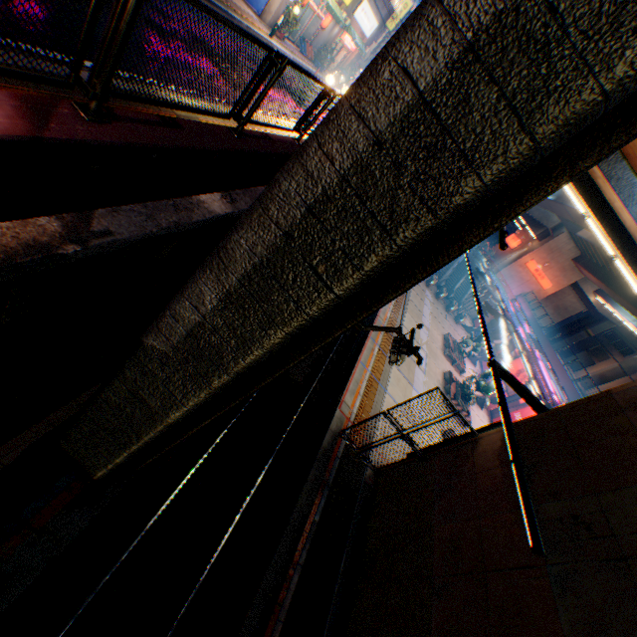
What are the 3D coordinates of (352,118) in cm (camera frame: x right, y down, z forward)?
(28, -160, 255)

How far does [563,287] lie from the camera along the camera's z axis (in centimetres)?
4444

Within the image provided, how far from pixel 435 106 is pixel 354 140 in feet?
2.07

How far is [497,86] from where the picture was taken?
2184 mm

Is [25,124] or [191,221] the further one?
[191,221]

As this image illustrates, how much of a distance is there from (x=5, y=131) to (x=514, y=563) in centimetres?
1156

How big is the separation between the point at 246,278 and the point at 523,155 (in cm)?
269

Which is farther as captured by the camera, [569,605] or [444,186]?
[569,605]

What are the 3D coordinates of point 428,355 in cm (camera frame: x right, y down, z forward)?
(922, 313, 2670)

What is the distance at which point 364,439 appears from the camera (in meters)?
14.9

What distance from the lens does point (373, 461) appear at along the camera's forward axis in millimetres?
14508

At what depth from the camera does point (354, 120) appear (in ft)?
8.38

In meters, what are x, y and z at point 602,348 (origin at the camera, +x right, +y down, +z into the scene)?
(47.56, 5.08, 53.31)

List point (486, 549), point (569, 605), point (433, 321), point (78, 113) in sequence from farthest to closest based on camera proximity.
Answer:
point (433, 321)
point (486, 549)
point (569, 605)
point (78, 113)

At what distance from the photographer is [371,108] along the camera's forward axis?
8.14ft

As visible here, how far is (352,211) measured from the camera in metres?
2.85

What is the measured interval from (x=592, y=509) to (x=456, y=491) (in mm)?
3772

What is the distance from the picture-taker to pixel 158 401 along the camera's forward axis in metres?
5.09

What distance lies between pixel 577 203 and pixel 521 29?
1668 cm

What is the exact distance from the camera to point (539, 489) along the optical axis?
878cm

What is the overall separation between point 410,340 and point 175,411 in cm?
561

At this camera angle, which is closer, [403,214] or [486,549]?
[403,214]

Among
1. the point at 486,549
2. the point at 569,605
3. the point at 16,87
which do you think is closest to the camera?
the point at 16,87
